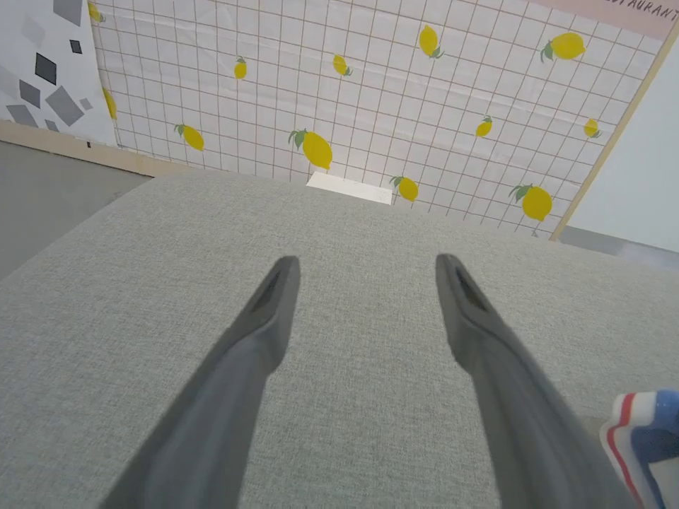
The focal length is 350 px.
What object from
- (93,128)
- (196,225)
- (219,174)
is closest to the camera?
(196,225)

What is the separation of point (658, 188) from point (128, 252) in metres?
1.338

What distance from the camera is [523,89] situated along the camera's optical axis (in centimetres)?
72.4

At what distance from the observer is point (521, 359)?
0.067 metres

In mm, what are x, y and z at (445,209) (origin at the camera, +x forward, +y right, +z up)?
(918, 290, 124)

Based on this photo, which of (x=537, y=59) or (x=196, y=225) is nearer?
(x=196, y=225)

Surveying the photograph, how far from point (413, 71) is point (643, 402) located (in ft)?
2.463

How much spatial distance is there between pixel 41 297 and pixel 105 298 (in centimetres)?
4.5

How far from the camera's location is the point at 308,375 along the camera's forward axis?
213 millimetres

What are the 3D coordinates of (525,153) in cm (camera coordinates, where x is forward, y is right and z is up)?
(80.3, 45.2, 24.8)

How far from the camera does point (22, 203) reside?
2.886ft

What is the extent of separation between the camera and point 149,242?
11.84 inches

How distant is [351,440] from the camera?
7.33 inches

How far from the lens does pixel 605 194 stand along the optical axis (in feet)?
3.280

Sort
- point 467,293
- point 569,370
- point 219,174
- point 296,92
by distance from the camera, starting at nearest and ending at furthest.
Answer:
1. point 467,293
2. point 569,370
3. point 219,174
4. point 296,92

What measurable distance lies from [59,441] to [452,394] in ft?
0.698

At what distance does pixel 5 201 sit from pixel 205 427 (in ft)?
3.893

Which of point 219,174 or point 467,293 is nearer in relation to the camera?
point 467,293

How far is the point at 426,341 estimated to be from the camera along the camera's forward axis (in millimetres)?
243

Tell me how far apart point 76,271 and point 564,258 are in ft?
1.545

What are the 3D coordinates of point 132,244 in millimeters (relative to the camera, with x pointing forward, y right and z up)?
(296, -176, 9)

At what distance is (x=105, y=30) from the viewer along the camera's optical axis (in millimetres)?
799
